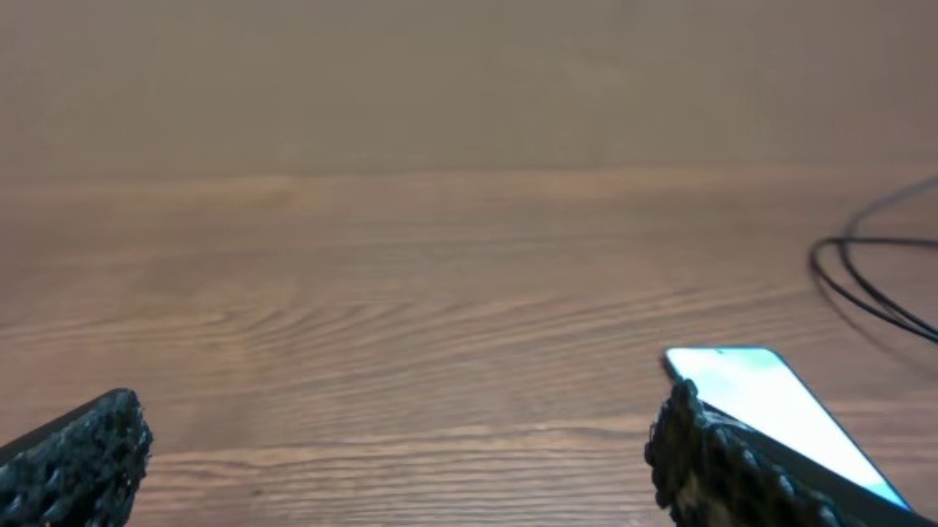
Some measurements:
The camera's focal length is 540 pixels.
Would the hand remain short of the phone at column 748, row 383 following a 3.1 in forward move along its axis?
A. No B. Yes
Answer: B. Yes
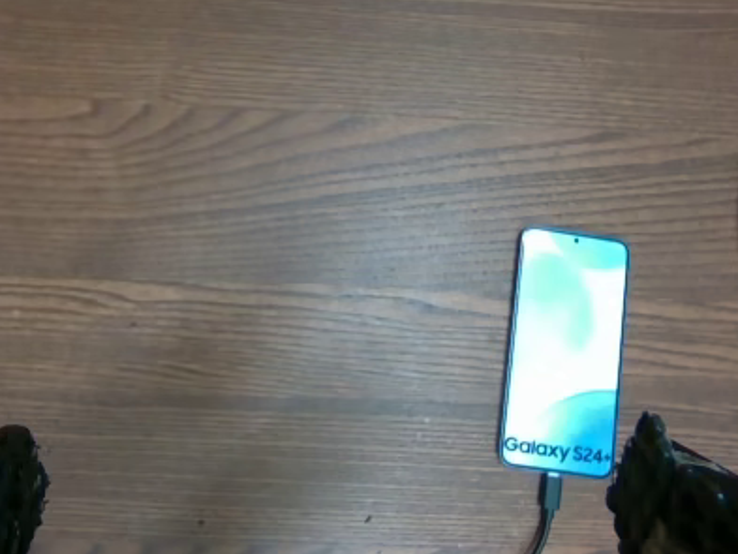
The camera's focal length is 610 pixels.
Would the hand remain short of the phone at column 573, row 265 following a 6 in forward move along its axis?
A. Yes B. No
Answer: A. Yes
